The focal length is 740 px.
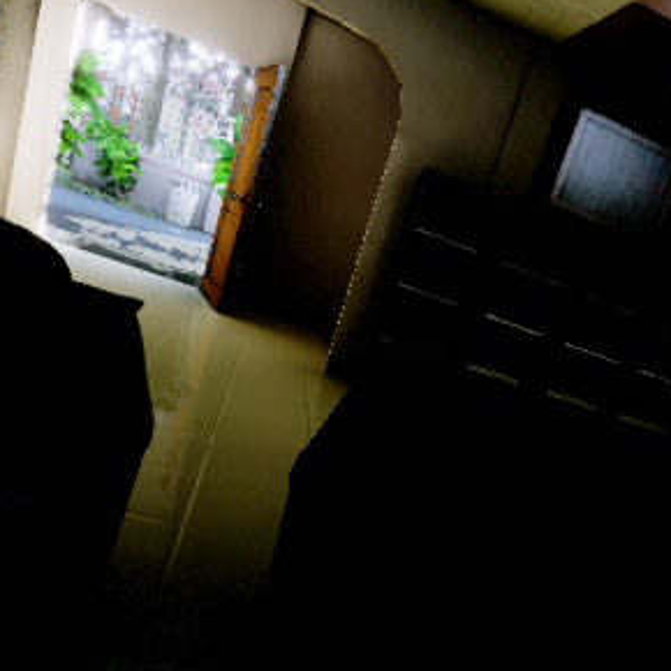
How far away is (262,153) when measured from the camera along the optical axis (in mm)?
6952

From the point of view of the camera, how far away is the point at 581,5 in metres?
4.76

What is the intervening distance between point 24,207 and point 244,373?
12.1 feet

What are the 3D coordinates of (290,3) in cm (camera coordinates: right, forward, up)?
(-29, 767, 286)

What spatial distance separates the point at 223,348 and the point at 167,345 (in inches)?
21.9

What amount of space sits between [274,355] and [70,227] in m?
6.91

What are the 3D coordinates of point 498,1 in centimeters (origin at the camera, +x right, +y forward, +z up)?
(114, 535, 214)

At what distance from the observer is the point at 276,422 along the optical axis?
4.32 meters

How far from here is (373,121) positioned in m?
7.88

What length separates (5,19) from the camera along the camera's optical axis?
767 centimetres

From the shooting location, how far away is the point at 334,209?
7.99 meters

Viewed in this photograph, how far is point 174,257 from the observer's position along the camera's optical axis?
12.7m

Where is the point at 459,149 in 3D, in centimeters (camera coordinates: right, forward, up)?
(98, 587, 133)

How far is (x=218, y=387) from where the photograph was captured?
184 inches

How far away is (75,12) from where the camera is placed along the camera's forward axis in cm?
764
